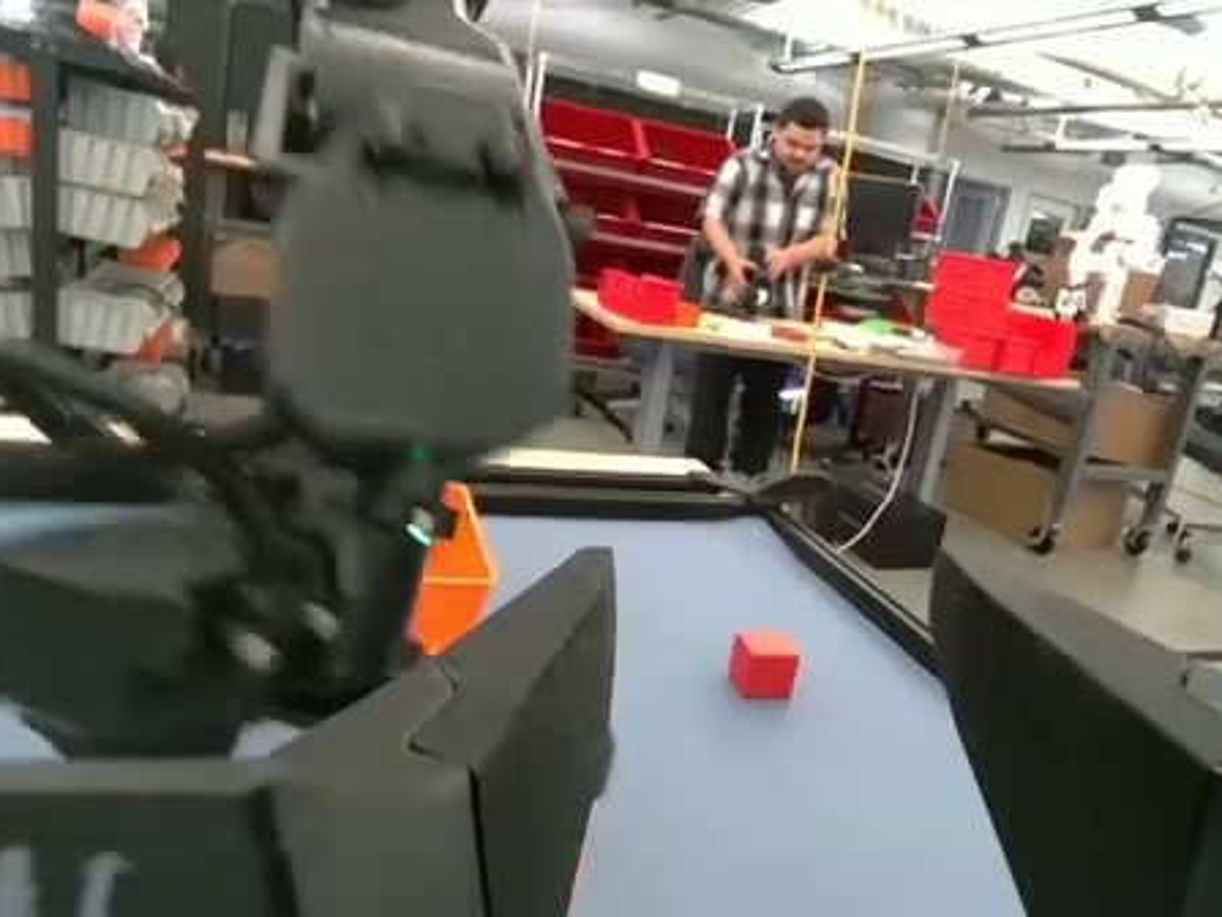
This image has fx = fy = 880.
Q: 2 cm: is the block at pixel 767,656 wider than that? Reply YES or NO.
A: YES
